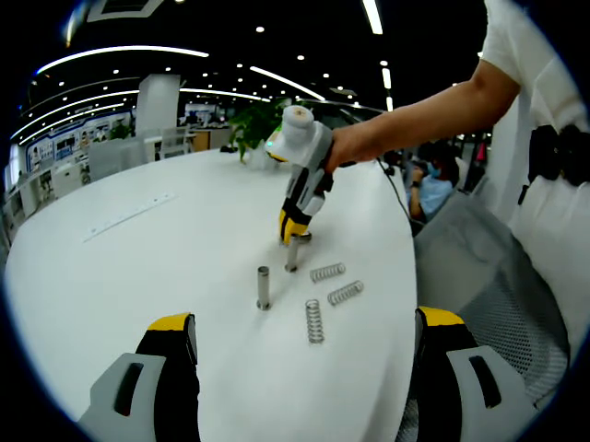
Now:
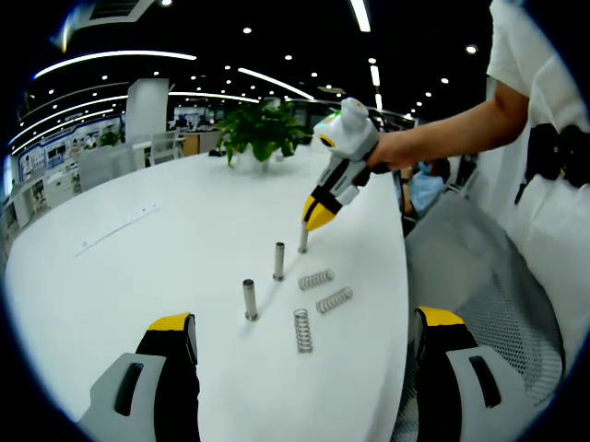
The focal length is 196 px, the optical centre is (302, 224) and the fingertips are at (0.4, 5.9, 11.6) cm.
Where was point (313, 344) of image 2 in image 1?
[324, 335]
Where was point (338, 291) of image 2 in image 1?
[349, 284]
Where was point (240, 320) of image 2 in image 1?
[251, 310]
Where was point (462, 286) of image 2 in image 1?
[469, 285]
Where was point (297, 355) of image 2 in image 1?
[307, 346]
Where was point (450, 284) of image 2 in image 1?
[458, 284]
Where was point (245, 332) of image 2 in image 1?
[256, 322]
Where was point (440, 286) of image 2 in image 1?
[448, 285]
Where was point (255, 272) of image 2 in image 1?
[268, 261]
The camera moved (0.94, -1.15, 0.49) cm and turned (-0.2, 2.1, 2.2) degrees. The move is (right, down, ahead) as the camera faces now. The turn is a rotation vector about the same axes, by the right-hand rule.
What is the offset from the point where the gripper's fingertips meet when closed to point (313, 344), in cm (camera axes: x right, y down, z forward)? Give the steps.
Match in image 1: (324, 335)
Lens distortion: too large to triangulate
Depth by eye ~ 18.6 cm
Right of the camera ~ 1.2 cm
Down from the camera ~ 13.3 cm
From the fingertips = (right, down, depth) - fingertips = (1.2, 13.3, 18.6) - (0.4, 5.9, 11.6) = (0.8, 7.4, 7.0) cm
Would closing now pinch that exact spot? no
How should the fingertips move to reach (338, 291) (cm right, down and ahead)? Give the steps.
Match in image 1: (349, 284)
Lens distortion: small
Corrected for the turn = (349, 284) rotated by (0.2, -2.1, -2.2) degrees = (344, 281)
Parallax in y = 281 - 291 = -10 px
Pixels from centre = 281 - 224 = 57 px
Depth = (focal length * move down - pixels from centre * move ahead) / parallax = (196 * (-1.15) - 57 * 0.49) / (-10) = (-225.4 - 27.93) / (-10) = -253.33 / (-10) = 25.3 cm
Right of the camera ~ 5.0 cm
Down from the camera ~ 9.2 cm
From the fingertips = (right, down, depth) - fingertips = (5.0, 9.2, 25.3) - (0.4, 5.9, 11.6) = (4.6, 3.3, 13.7) cm
Would closing now pinch that exact spot? no
